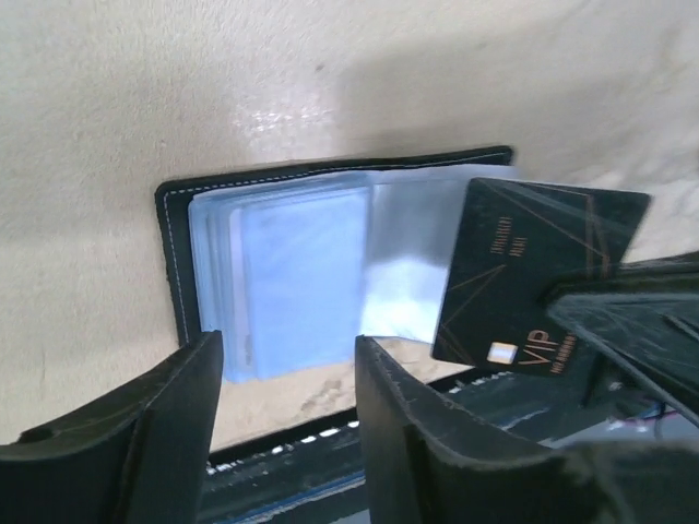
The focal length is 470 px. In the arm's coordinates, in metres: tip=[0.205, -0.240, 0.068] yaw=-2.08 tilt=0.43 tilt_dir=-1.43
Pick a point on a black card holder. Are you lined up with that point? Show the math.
Black card holder: pixel (174, 193)
Spot straight below the gripper: (248, 262)
Offset right in the image: about -0.024 m
Offset up in the image: about 0.030 m
Image right, in the arm's axes = (cos(yaw), sin(yaw)) = (cos(-2.08), sin(-2.08)) = (-0.487, -0.873)
Image up, in the arm's axes = (-sin(yaw), cos(yaw)) = (0.873, -0.487)
Move = offset right * image right + offset up * image up = -0.024 * (-0.487, -0.873) + 0.030 * (0.873, -0.487) = (0.038, 0.006) m
Goal = tip + move = (0.205, -0.240) + (0.038, 0.006) = (0.243, -0.234) m
Distance to move = sqrt(0.038^2 + 0.006^2) = 0.038 m
Lined up (within 0.02 m)? 0.038 >= 0.02, so no
